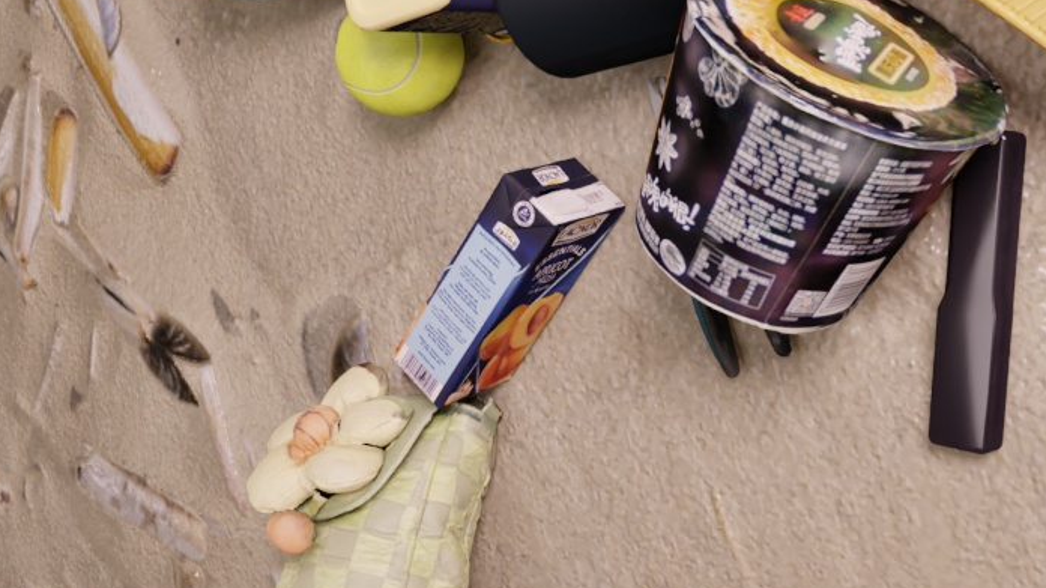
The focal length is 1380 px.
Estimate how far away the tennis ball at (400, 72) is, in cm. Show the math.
Opposite edges: (335, 64), (464, 64)
Real size ≈ 6.7 cm
Apparent size = 464 − 335 = 129 px
Depth = focal length × real size / apparent size = 1380 × 6.7 / 129 = 71.7 cm
